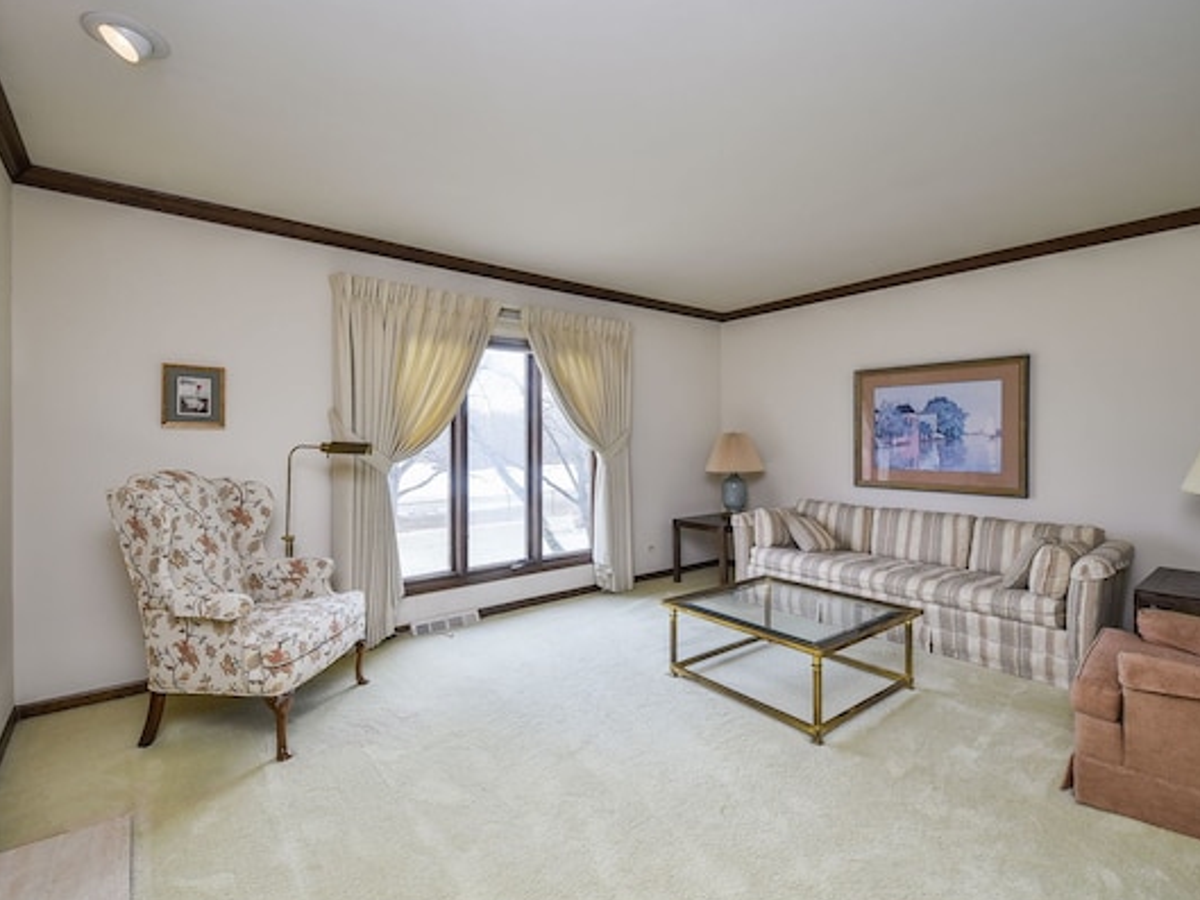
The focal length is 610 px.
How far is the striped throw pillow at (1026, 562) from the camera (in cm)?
349.0
